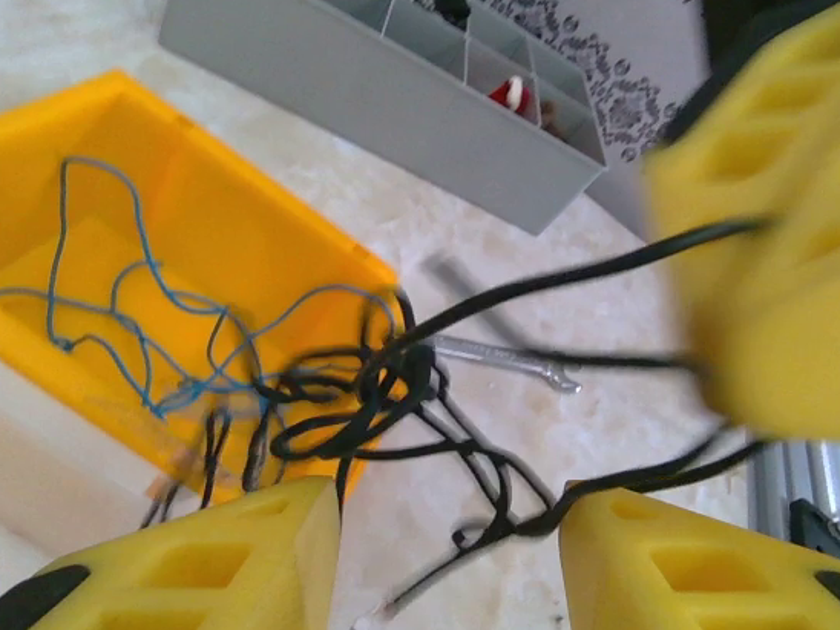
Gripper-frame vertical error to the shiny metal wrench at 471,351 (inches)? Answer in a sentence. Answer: The gripper's vertical error to the shiny metal wrench at 471,351, expressed in its own frame, is 4.8 inches down.
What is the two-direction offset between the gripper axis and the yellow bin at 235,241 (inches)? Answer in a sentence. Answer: The sideways and vertical offset from the gripper's axis to the yellow bin at 235,241 is 3.7 inches left and 1.0 inches down.
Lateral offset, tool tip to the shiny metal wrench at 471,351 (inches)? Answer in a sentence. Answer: The lateral shift required before the jaws line up with the shiny metal wrench at 471,351 is 0.5 inches right.
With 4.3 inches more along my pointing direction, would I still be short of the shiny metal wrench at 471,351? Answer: Yes.
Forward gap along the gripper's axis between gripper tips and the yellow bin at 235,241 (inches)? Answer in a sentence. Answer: The gripper's remaining advance to be level with the yellow bin at 235,241 is 7.0 inches.
